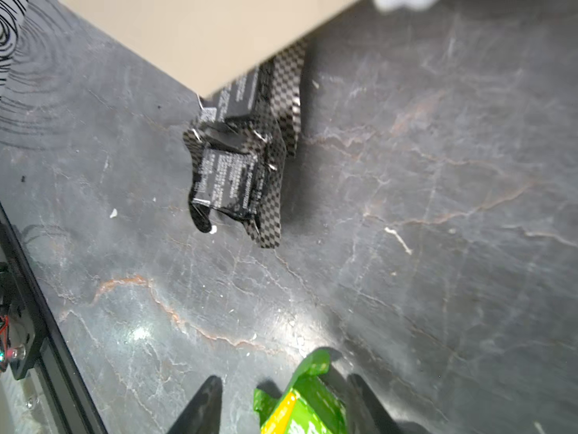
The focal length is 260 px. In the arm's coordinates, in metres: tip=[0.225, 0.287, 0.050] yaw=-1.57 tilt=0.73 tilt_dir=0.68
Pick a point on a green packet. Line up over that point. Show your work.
Green packet: pixel (307, 422)
Spot straight below the gripper: (326, 348)
Error right in the image ≈ -0.003 m
Error up in the image ≈ -0.026 m
Image right, in the arm's axes = (cos(yaw), sin(yaw)) = (cos(-1.57), sin(-1.57)) = (0.001, -1.000)
Image up, in the arm's axes = (-sin(yaw), cos(yaw)) = (1.000, 0.001)
Move = error right × image right + error up × image up = -0.003 × (0.001, -1.000) + (-0.026) × (1.000, 0.001) = (-0.026, 0.003) m
Goal = tip + move = (0.225, 0.287) + (-0.026, 0.003) = (0.199, 0.290) m
Length of the move = √((-0.026)² + 0.003²) = 0.026 m
Already lined up (within 0.02 m)? 0.026 ≥ 0.02, so no
